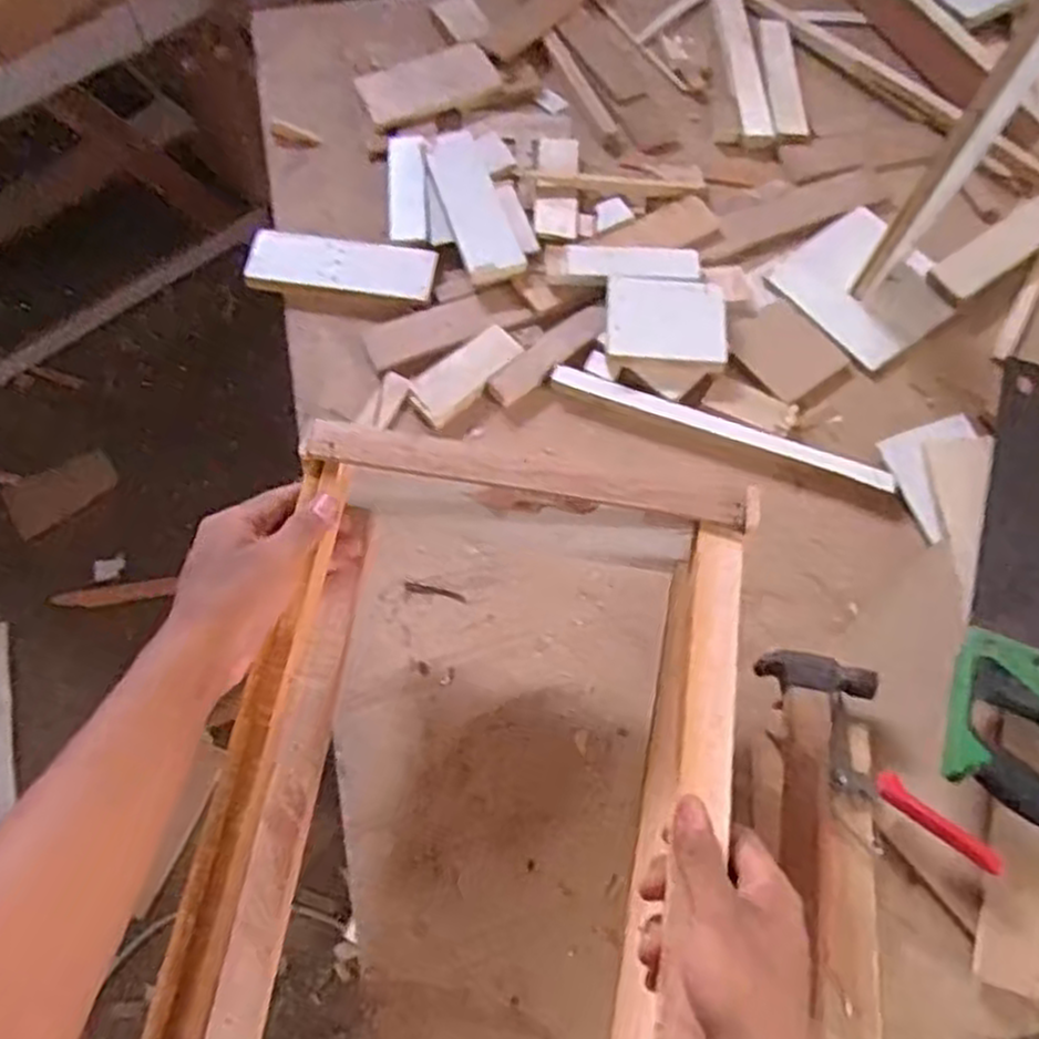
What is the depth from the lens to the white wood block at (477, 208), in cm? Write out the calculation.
Edges: (441, 135), (503, 280)
Real size across the line of sight: about 16.6 cm
Size in pixels = sqrt((503 - 441)^2 + (280 - 135)^2) = 158 px
Focal length: about 860 px
Depth = focal length * real size / size in pixels = 860 * 16.6 / 158 = 90.4 cm
